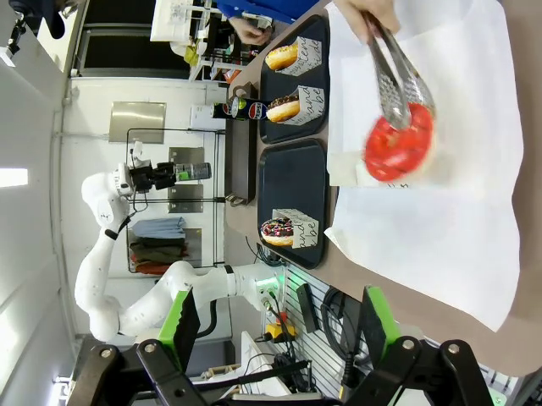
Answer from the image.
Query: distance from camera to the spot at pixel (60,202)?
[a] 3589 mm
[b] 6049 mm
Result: a
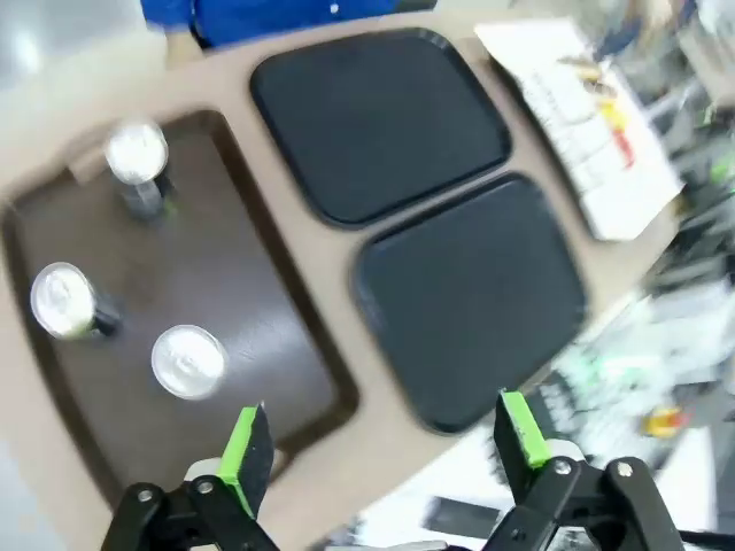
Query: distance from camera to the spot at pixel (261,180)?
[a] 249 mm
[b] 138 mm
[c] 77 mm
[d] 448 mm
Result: d
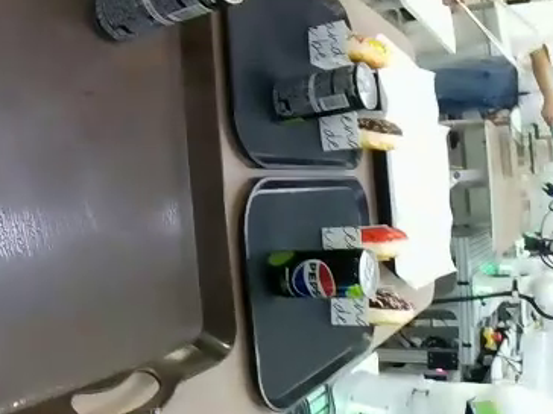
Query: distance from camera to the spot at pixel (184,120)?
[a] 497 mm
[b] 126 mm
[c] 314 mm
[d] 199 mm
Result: a
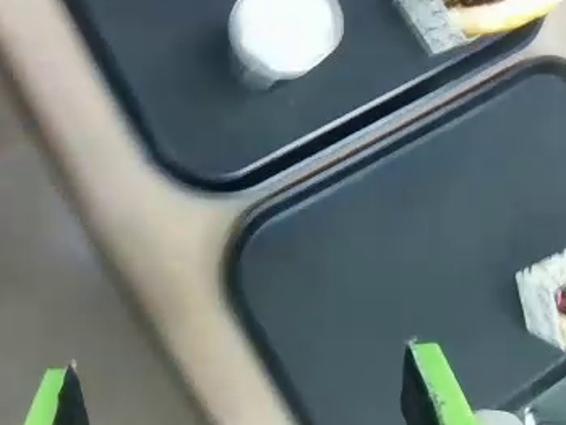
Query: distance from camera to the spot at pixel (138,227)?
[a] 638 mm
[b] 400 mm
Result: b
